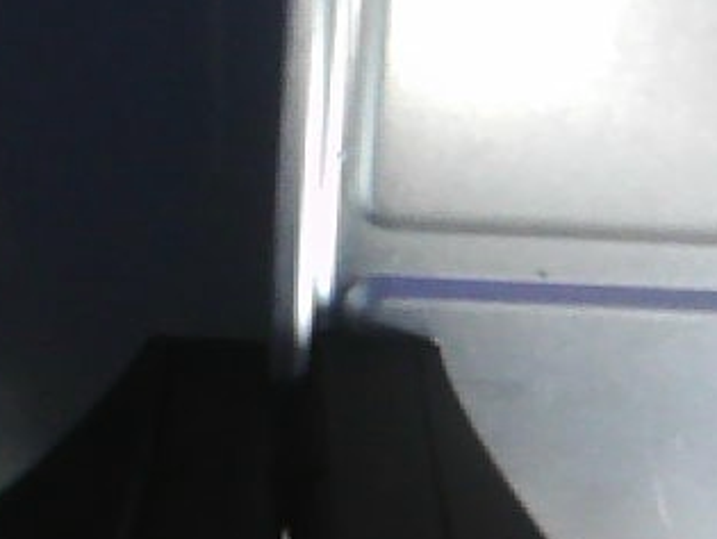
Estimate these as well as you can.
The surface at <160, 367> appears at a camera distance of 10.5 cm.
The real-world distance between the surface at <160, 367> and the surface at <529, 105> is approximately 4.6 cm.
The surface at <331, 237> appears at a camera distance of 11.5 cm.
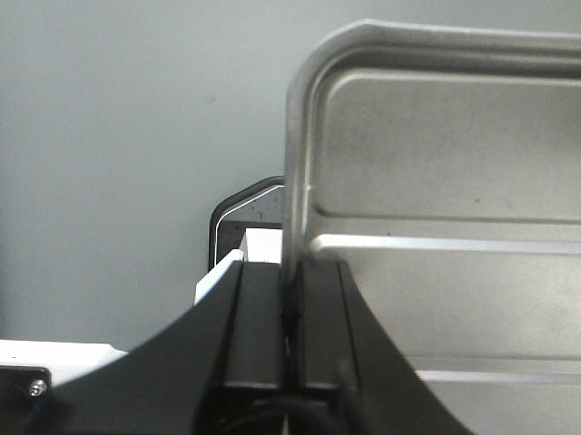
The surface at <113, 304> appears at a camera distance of 106.7 cm.
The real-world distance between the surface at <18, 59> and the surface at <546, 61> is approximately 110.9 cm.
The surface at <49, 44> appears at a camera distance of 95.4 cm.
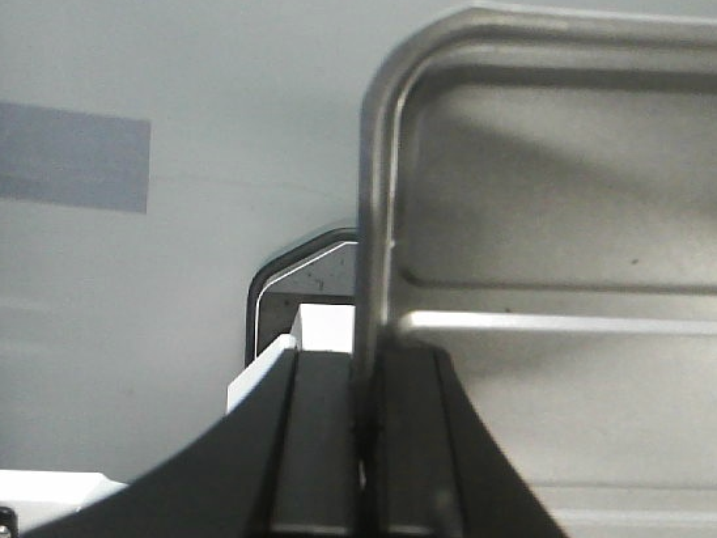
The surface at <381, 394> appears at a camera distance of 10.7 cm.
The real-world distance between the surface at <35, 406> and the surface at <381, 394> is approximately 105.8 cm.
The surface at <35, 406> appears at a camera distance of 101.4 cm.
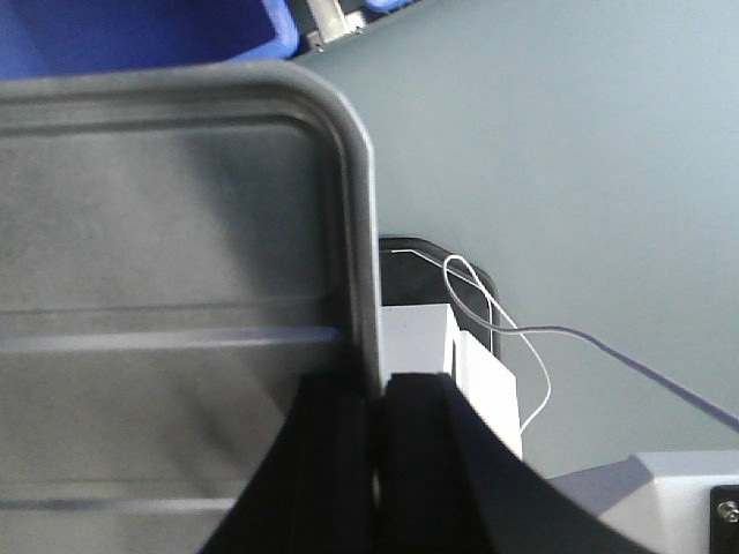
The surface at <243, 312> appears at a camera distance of 12.3 cm.
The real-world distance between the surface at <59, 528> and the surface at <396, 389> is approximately 10.5 cm.
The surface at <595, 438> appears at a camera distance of 115.6 cm.
